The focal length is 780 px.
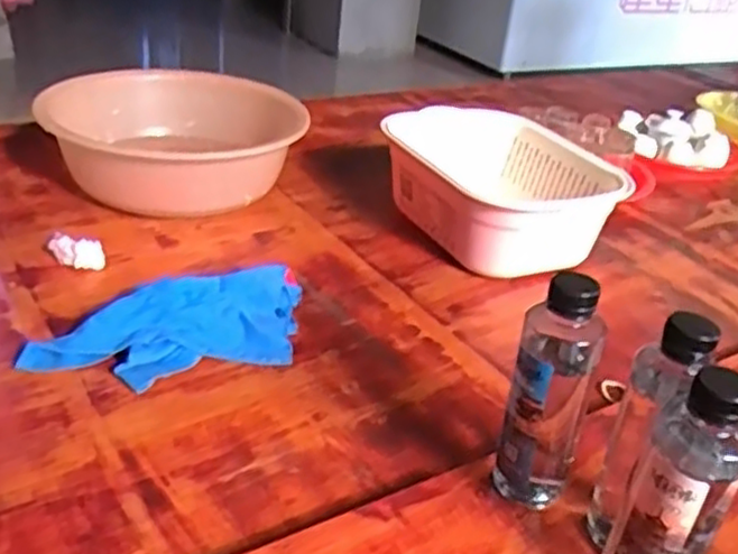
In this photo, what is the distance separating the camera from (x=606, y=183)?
0.945 meters

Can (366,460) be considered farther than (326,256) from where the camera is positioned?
No

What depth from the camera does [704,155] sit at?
1305 millimetres

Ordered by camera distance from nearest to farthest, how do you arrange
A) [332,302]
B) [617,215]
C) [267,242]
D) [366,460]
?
[366,460]
[332,302]
[267,242]
[617,215]

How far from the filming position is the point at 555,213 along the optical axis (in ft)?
2.781

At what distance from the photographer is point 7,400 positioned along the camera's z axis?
63.9 cm

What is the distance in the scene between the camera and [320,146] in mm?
1253

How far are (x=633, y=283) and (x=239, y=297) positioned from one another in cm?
47.3

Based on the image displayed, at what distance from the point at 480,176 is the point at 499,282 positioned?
23.8 cm

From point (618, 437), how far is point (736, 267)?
21.13 inches

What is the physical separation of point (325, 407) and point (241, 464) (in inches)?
3.89

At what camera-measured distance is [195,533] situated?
547 mm

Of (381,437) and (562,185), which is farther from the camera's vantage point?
(562,185)

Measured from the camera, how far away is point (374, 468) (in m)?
0.617

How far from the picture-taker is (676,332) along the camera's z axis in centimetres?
48.0

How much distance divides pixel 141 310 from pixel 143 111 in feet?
1.574

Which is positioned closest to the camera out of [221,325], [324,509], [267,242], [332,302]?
[324,509]

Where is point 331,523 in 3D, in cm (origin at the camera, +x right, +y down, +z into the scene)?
(-2.6, 16.9, 54.0)

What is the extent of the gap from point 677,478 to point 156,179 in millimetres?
691

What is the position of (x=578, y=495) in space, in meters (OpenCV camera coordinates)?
(0.156, 0.163, 0.586)

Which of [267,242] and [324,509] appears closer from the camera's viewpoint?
[324,509]

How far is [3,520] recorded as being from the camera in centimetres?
53.8

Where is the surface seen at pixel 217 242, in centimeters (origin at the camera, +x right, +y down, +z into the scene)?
(-18.0, -4.0, 92.8)
